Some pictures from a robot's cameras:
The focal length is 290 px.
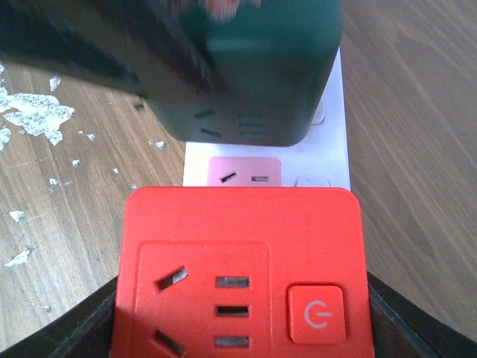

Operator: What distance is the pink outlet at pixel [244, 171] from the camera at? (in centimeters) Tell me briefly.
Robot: The pink outlet at pixel [244, 171] appears at a camera distance of 13.4 centimeters.
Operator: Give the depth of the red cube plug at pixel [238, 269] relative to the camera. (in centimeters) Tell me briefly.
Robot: Looking through the camera, the red cube plug at pixel [238, 269] is about 6.9 centimeters away.
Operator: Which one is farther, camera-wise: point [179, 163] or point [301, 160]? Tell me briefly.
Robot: Out of point [179, 163] and point [301, 160], the one further from the camera is point [179, 163].
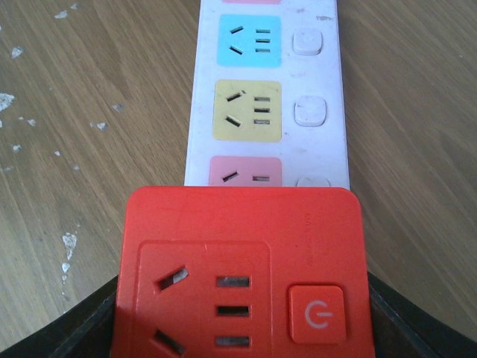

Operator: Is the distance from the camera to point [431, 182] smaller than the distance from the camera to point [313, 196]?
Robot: no
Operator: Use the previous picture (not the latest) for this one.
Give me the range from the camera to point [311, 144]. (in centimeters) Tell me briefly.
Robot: From where the picture was taken, point [311, 144] is about 13.9 centimeters away.
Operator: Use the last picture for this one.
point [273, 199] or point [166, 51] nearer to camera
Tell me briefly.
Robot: Of the two, point [273, 199] and point [166, 51], the one nearest the camera is point [273, 199].
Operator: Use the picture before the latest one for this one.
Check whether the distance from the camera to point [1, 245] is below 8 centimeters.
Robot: no
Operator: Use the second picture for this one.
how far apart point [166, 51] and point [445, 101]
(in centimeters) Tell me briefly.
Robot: Measured point to point, point [166, 51] and point [445, 101] are 18.1 centimeters apart.
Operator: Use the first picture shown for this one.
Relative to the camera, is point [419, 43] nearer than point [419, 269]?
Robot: no
